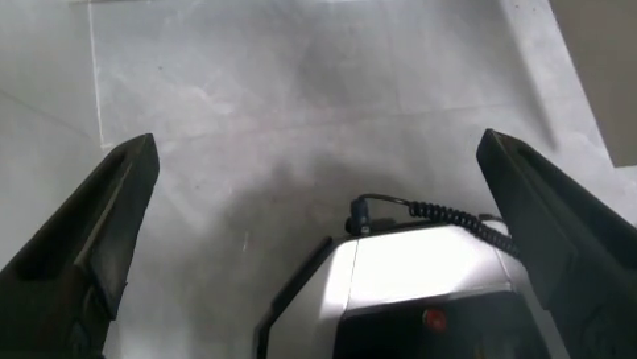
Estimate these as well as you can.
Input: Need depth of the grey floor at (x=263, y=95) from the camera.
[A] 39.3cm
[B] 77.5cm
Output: B
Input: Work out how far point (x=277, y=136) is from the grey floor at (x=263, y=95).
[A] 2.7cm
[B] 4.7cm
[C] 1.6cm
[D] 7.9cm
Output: D
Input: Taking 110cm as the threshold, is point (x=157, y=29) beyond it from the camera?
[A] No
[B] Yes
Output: A
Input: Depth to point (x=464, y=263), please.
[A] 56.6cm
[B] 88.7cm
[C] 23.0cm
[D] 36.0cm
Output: A
